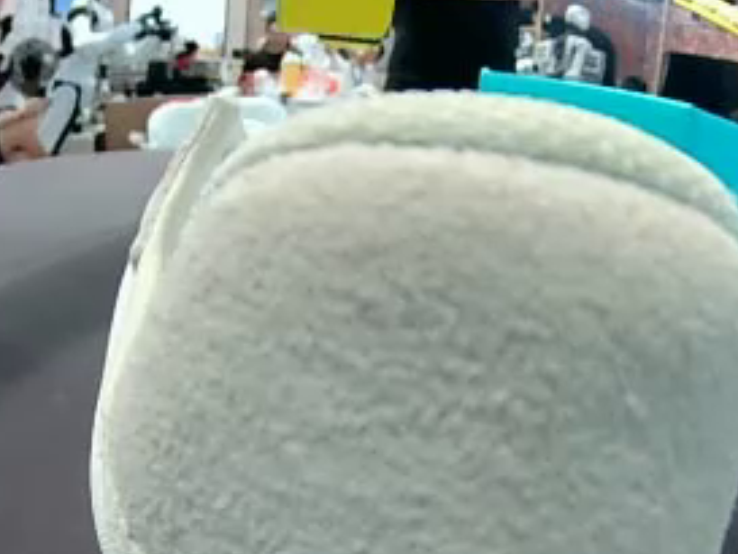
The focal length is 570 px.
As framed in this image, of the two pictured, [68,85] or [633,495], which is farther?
[68,85]

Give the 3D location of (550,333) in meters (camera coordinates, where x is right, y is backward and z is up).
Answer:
(0.014, -0.043, -0.004)

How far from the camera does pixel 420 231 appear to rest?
4.5cm

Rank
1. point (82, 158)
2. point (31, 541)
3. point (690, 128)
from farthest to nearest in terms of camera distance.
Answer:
point (82, 158) → point (690, 128) → point (31, 541)

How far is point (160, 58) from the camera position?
2692 millimetres

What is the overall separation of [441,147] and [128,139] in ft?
8.864

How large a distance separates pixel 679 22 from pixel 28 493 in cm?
650.3

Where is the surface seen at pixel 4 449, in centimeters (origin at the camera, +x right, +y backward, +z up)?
(-13.2, -16.8, -5.6)

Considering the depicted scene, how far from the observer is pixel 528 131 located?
48 mm

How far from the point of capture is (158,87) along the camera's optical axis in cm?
256.4

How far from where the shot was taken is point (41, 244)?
15.03 inches

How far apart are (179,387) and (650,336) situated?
0.040 meters

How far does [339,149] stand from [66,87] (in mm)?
3283

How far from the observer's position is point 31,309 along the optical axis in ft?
0.909

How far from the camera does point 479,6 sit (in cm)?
141.1

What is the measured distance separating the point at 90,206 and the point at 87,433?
36.1 cm

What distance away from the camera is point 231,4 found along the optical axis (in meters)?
5.652

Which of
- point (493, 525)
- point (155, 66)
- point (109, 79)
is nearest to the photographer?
point (493, 525)

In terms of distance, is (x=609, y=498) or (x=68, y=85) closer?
(x=609, y=498)

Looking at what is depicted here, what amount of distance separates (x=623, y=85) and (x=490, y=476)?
5335 mm

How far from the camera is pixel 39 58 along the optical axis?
9.443ft

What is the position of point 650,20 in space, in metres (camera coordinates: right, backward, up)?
(2.867, -4.998, 2.809)

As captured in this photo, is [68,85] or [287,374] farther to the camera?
[68,85]
